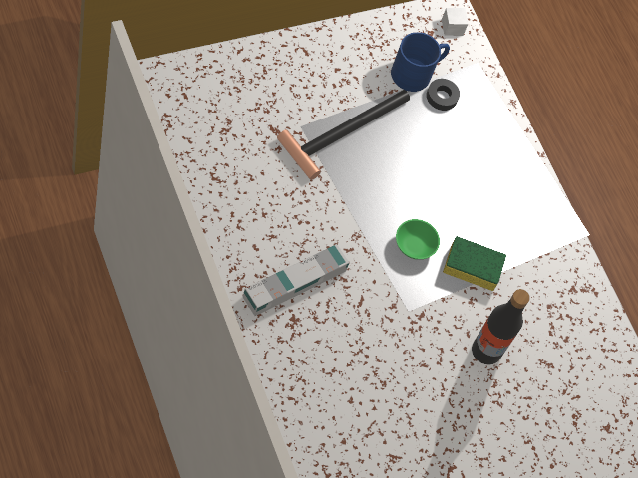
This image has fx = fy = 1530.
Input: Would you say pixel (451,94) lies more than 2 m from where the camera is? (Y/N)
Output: Y
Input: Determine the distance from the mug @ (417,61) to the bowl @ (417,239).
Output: 0.42 m
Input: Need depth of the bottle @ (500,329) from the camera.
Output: 2.74 m
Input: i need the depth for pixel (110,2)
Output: 3.14 m
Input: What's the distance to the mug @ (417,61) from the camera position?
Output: 3.16 m
